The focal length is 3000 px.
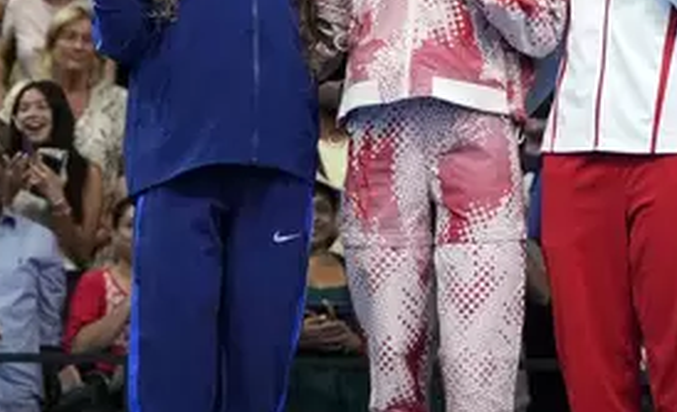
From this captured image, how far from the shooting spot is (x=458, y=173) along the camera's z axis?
683cm

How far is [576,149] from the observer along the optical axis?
6.87m

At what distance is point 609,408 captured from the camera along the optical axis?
6.86 m

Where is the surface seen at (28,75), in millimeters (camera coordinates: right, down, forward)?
(-1201, -507, 11588)

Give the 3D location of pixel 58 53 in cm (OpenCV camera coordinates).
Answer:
(-105, -58, 1125)

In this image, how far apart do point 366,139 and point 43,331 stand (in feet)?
10.0

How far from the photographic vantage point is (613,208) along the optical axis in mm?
6859

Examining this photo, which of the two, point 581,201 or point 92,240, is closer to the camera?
point 581,201

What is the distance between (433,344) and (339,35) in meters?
0.76

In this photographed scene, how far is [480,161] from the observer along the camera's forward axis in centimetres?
683

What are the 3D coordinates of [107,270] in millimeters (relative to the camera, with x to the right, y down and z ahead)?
(-756, 210, 9817)

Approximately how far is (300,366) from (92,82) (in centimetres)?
272

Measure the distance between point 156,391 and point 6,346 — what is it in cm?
274

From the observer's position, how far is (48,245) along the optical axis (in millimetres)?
9757

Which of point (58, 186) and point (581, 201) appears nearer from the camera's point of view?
point (581, 201)

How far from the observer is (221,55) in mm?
6865

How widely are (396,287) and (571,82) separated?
2.04 ft

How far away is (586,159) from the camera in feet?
22.6

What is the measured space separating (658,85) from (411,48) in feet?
1.86

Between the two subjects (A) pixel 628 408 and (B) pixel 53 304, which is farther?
(B) pixel 53 304

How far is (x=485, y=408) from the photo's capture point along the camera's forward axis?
22.5ft
